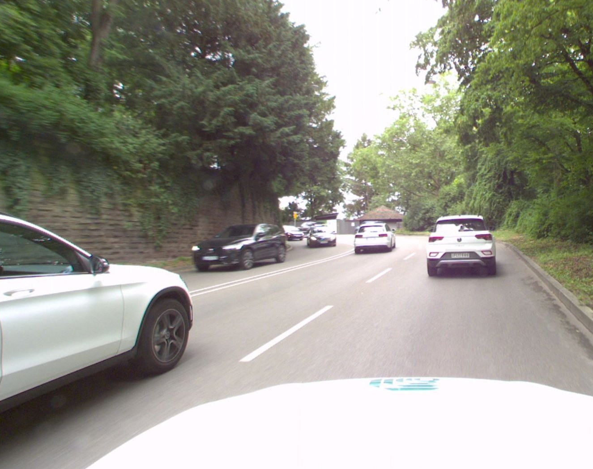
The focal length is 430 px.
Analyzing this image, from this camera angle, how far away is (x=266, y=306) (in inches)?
321

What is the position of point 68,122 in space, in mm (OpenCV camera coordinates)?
(-6151, -3150, 13930)

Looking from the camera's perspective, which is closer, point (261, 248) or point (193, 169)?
point (261, 248)

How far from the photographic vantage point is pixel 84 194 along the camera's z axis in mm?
14925

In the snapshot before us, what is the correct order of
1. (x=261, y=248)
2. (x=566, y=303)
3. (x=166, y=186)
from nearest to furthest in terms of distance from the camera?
(x=566, y=303)
(x=261, y=248)
(x=166, y=186)

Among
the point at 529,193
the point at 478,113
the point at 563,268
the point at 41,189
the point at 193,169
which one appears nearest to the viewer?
the point at 563,268

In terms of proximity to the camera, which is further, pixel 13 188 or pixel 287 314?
pixel 13 188

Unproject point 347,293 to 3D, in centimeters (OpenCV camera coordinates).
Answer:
(112, 120, 906)

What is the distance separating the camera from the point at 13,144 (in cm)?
1314

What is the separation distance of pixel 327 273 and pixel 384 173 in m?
30.1

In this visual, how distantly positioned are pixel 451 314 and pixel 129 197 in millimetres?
13070

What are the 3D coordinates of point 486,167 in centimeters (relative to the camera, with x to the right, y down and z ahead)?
(1322, -456, 2795)

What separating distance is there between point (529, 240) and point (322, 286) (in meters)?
12.1

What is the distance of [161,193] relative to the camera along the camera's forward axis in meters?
17.7

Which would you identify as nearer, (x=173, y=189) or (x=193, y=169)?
(x=173, y=189)

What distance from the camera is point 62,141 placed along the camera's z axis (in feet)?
44.9

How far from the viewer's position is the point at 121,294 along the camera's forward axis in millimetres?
4291

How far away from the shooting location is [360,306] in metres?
7.50

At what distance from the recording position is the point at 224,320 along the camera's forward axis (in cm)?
720

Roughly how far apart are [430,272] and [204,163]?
1368cm

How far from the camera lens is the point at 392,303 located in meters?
7.64

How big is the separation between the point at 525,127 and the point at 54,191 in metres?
19.3

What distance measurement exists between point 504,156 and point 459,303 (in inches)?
910
